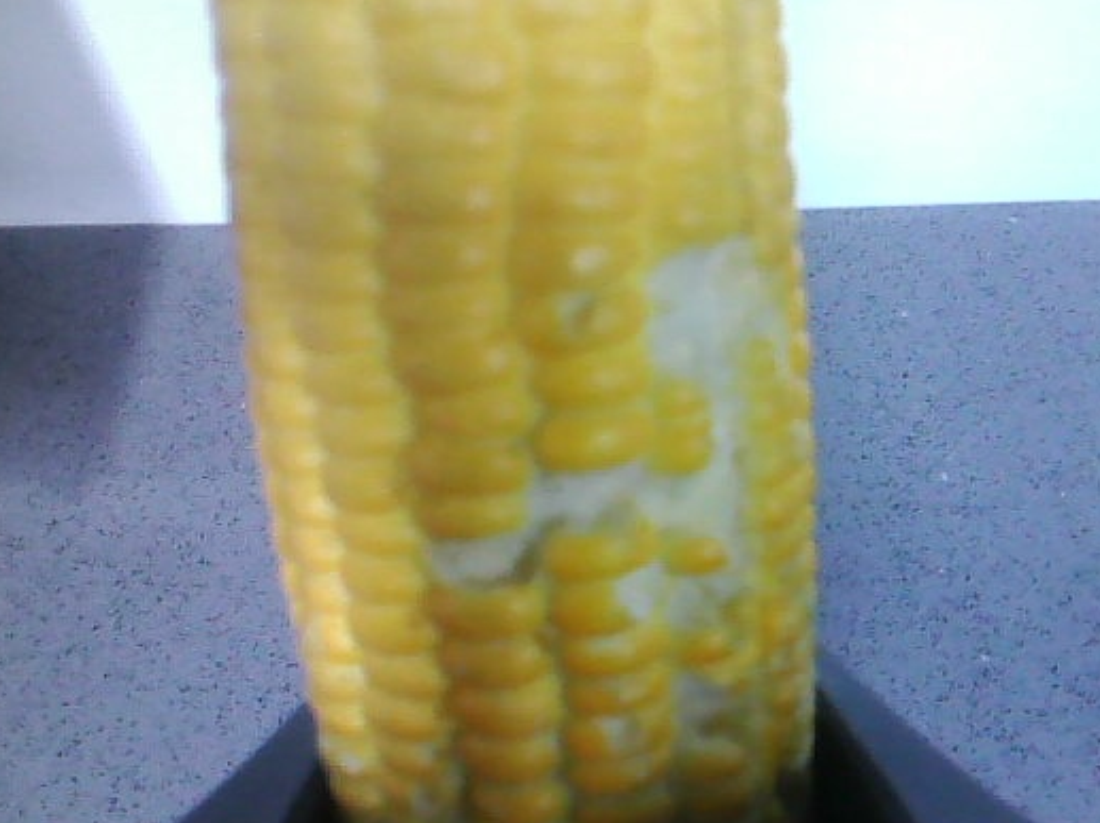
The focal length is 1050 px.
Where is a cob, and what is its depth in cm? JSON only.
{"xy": [513, 211], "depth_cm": 7.2}
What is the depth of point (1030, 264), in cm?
48.9
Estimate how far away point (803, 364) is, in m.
0.086
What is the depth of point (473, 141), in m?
0.071
